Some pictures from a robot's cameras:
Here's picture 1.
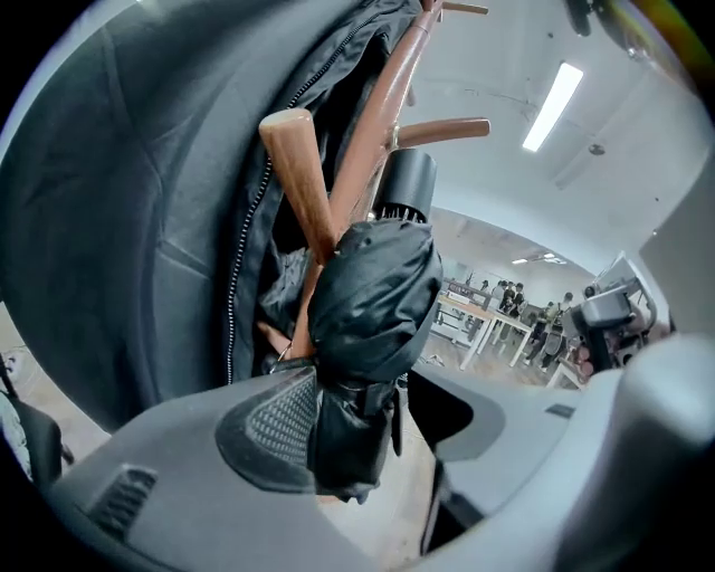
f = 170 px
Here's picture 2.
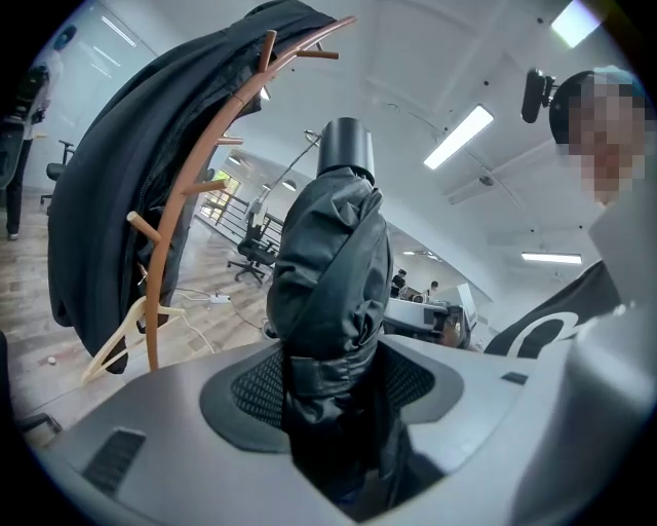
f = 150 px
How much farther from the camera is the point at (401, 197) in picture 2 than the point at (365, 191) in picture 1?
3007 millimeters
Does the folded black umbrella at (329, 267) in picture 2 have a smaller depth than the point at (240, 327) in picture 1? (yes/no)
yes
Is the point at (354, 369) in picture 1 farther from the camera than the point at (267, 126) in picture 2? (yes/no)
no
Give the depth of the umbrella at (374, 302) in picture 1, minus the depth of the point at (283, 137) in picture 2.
-2933 millimeters
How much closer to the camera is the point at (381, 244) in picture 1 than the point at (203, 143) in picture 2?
102 millimeters
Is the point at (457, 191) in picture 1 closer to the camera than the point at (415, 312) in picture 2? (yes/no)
no
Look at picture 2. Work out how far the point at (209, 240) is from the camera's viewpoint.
2673 millimeters
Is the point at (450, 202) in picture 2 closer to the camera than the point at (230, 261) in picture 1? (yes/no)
no
